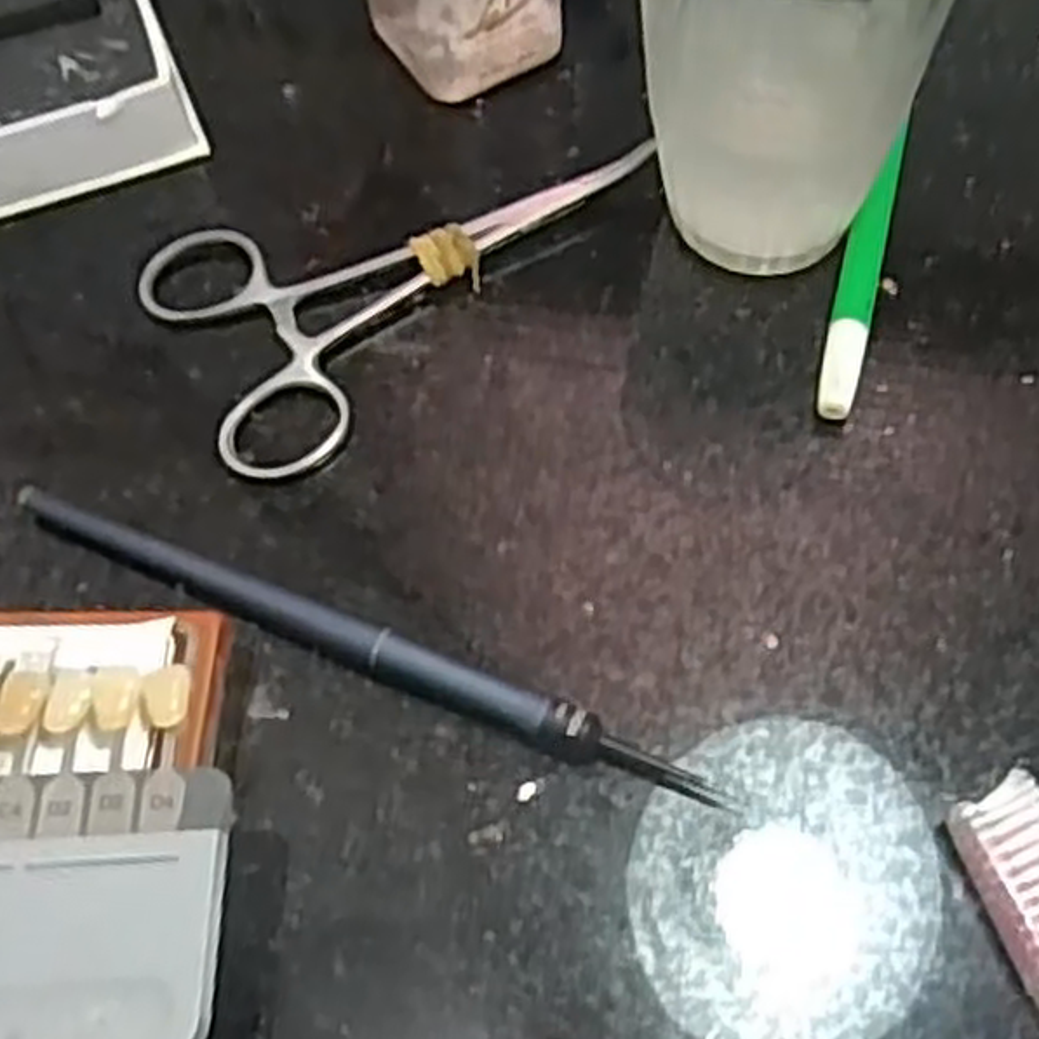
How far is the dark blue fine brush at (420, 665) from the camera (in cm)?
25.1
